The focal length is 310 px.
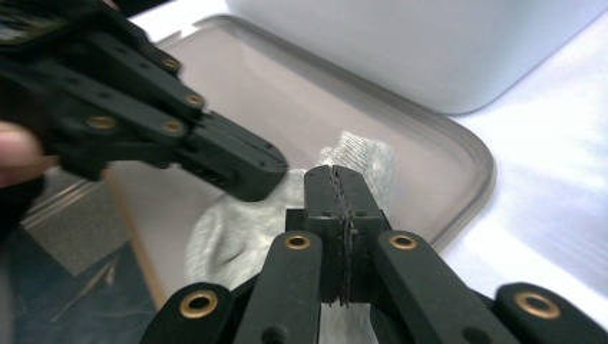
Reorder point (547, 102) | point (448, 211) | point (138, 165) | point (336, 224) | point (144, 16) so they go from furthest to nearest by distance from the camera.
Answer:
point (144, 16) > point (138, 165) > point (547, 102) > point (448, 211) > point (336, 224)

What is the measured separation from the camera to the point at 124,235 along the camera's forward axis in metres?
0.170

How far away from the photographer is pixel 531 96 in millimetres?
181

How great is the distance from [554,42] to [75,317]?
0.294 meters

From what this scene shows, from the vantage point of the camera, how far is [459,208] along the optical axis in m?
0.142

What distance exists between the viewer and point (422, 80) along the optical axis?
0.566 feet

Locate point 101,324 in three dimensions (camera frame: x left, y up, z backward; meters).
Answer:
(0.091, -0.069, -0.139)

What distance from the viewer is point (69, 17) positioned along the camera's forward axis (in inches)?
4.52

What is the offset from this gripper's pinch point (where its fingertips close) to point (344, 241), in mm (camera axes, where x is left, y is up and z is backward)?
(-1, -10, 38)

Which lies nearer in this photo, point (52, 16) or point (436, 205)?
point (52, 16)

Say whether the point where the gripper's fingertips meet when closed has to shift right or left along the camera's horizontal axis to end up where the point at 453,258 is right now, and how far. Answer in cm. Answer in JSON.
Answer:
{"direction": "right", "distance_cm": 5.4}

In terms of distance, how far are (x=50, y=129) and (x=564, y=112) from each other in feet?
0.768

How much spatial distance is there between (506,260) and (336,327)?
3.20 inches

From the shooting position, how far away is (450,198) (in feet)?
0.480

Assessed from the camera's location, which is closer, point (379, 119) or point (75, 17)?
point (75, 17)

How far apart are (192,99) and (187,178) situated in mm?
73

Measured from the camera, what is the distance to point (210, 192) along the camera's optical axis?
17.8cm

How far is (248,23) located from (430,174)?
0.775ft

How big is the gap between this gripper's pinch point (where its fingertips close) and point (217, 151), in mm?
45

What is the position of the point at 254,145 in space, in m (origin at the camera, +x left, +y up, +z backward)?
(0.020, 0.011, -0.130)

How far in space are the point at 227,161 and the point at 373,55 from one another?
11.9 centimetres

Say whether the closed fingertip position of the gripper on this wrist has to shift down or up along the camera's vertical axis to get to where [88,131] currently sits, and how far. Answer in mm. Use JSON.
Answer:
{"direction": "up", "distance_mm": 19}

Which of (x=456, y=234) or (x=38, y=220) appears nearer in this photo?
(x=456, y=234)

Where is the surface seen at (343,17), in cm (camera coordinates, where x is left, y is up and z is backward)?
(-2.5, 9.4, -18.9)

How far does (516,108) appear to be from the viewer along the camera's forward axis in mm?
177

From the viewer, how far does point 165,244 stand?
0.161m

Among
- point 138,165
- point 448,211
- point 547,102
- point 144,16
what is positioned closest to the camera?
point 448,211
